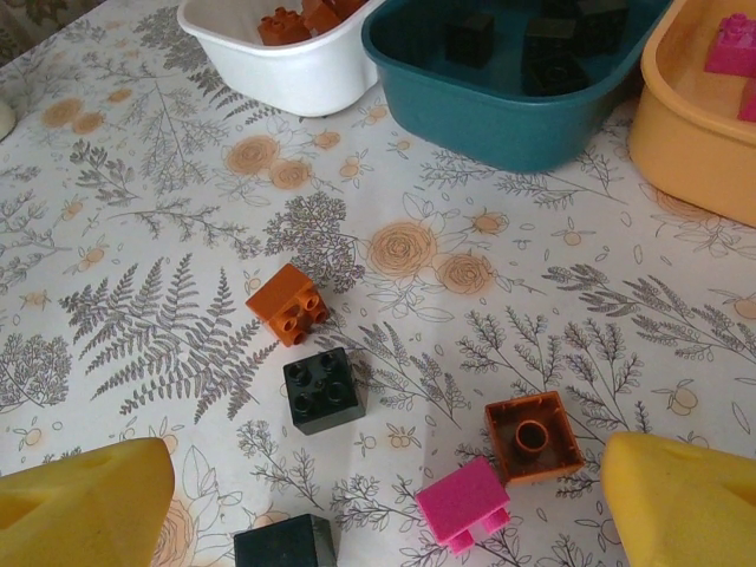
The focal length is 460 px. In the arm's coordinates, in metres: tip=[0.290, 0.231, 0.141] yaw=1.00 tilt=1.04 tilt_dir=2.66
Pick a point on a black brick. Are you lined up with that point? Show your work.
Black brick: pixel (323, 390)
Where the gripper would land, going straight down: (424, 520)
Error right in the picture ≈ -0.045 m
Error up in the picture ≈ 0.058 m
Picture right, in the arm's axes = (cos(yaw), sin(yaw)) = (cos(1.00), sin(1.00)) = (0.540, 0.841)
Picture up, in the arm's axes = (-sin(yaw), cos(yaw)) = (-0.841, 0.540)
Move = error right * picture right + error up * picture up = -0.045 * (0.540, 0.841) + 0.058 * (-0.841, 0.540) = (-0.073, -0.007) m
Target = tip + move = (0.290, 0.231) + (-0.073, -0.007) = (0.217, 0.224) m
Distance to move = sqrt((-0.073)^2 + (-0.007)^2) = 0.073 m
Lined up (within 0.02 m)? 0.073 >= 0.02, so no
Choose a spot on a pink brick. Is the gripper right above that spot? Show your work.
Pink brick: pixel (463, 502)
Where the gripper would land, going straight down: (424, 520)
Error right in the picture ≈ 0.015 m
Error up in the picture ≈ 0.005 m
Picture right, in the arm's axes = (cos(yaw), sin(yaw)) = (cos(1.00), sin(1.00)) = (0.540, 0.841)
Picture up, in the arm's axes = (-sin(yaw), cos(yaw)) = (-0.841, 0.540)
Move = error right * picture right + error up * picture up = 0.015 * (0.540, 0.841) + 0.005 * (-0.841, 0.540) = (0.004, 0.015) m
Target = tip + move = (0.290, 0.231) + (0.004, 0.015) = (0.294, 0.246) m
Distance to move = sqrt(0.004^2 + 0.015^2) = 0.016 m
Lined up (within 0.02 m)? 0.016 < 0.02, so yes
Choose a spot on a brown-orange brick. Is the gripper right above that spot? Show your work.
Brown-orange brick: pixel (534, 436)
Where the gripper would land, going straight down: (424, 520)
Error right in the picture ≈ 0.047 m
Error up in the picture ≈ 0.031 m
Picture right, in the arm's axes = (cos(yaw), sin(yaw)) = (cos(1.00), sin(1.00)) = (0.540, 0.841)
Picture up, in the arm's axes = (-sin(yaw), cos(yaw)) = (-0.841, 0.540)
Move = error right * picture right + error up * picture up = 0.047 * (0.540, 0.841) + 0.031 * (-0.841, 0.540) = (-0.001, 0.056) m
Target = tip + move = (0.290, 0.231) + (-0.001, 0.056) = (0.289, 0.287) m
Distance to move = sqrt((-0.001)^2 + 0.056^2) = 0.056 m
Lined up (within 0.02 m)? 0.056 >= 0.02, so no
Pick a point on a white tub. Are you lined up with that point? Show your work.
White tub: pixel (284, 70)
Where the gripper would land, going straight down: (424, 520)
Error right in the picture ≈ -0.074 m
Error up in the picture ≈ 0.265 m
Picture right, in the arm's axes = (cos(yaw), sin(yaw)) = (cos(1.00), sin(1.00)) = (0.540, 0.841)
Picture up, in the arm's axes = (-sin(yaw), cos(yaw)) = (-0.841, 0.540)
Move = error right * picture right + error up * picture up = -0.074 * (0.540, 0.841) + 0.265 * (-0.841, 0.540) = (-0.263, 0.081) m
Target = tip + move = (0.290, 0.231) + (-0.263, 0.081) = (0.027, 0.312) m
Distance to move = sqrt((-0.263)^2 + 0.081^2) = 0.275 m
Lined up (within 0.02 m)? 0.275 >= 0.02, so no
